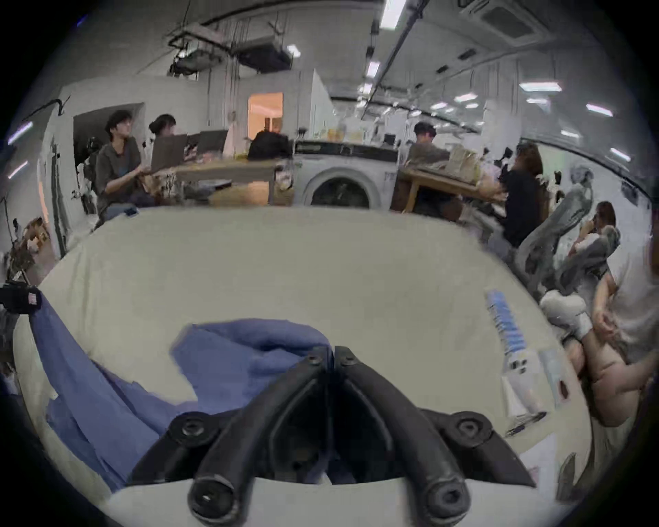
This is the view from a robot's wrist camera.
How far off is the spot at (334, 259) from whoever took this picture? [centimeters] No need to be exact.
roughly 52 cm
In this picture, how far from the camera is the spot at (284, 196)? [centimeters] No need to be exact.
roughly 110 cm
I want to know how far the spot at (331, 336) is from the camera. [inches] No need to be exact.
roughly 12 in
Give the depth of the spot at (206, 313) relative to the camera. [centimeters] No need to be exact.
roughly 32 cm
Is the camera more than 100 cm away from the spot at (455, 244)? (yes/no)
no
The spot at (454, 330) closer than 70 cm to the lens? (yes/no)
yes
